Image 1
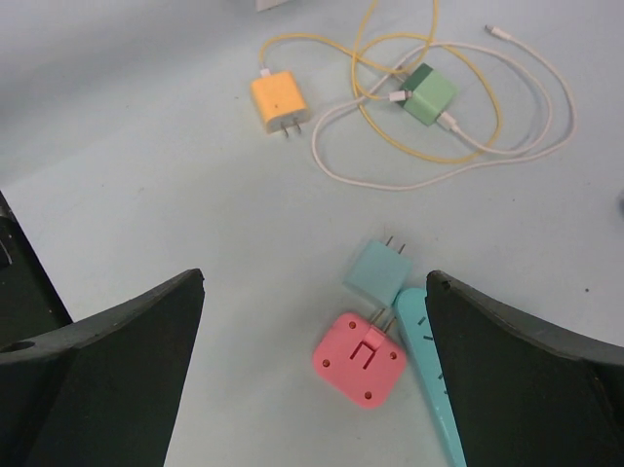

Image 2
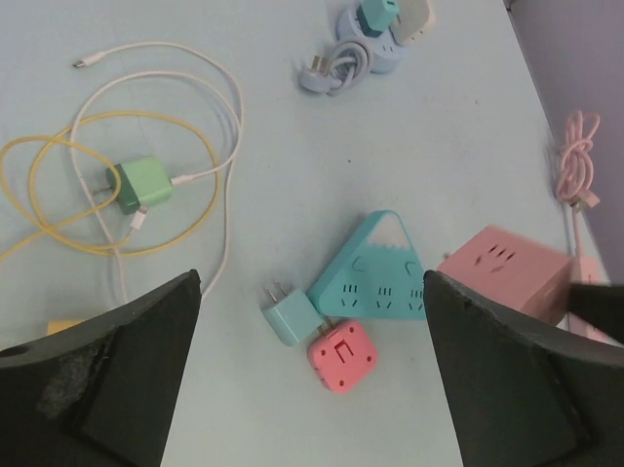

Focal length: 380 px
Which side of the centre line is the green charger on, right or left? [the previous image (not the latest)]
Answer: Right.
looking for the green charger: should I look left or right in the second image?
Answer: Left.
